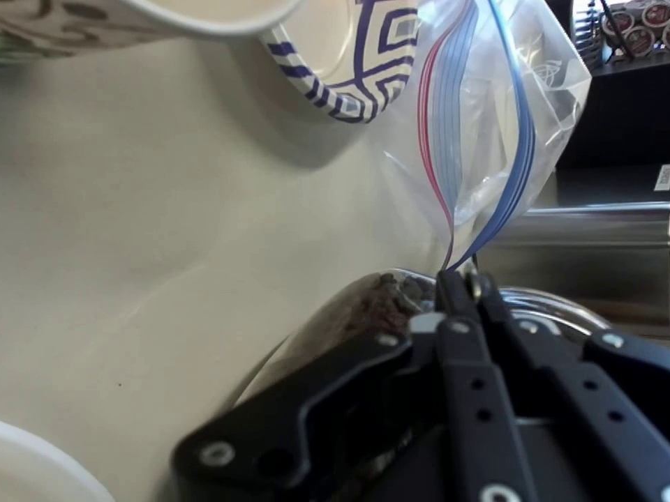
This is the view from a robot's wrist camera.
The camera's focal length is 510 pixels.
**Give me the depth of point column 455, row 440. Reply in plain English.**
7.9 cm from the camera.

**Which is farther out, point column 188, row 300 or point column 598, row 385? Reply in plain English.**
Farther: point column 188, row 300

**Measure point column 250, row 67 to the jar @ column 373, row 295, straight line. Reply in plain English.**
roughly 13.1 cm

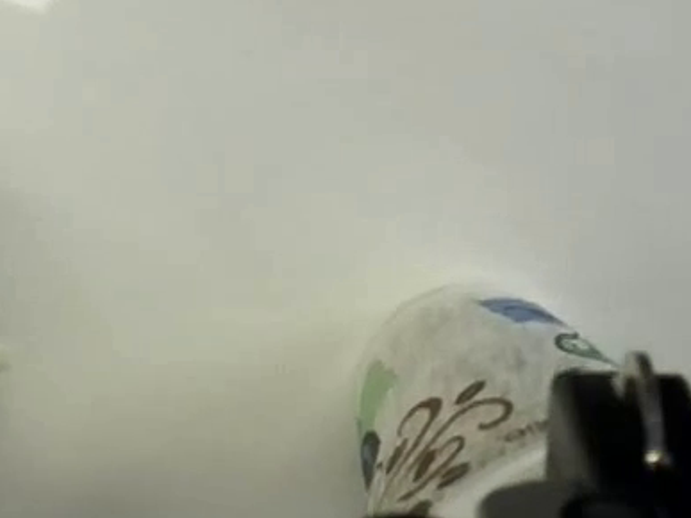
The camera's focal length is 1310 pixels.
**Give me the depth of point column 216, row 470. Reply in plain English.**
34.5 cm from the camera.

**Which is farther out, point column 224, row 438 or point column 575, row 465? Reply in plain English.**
Farther: point column 224, row 438

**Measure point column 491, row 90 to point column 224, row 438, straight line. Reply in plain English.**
roughly 11.3 cm

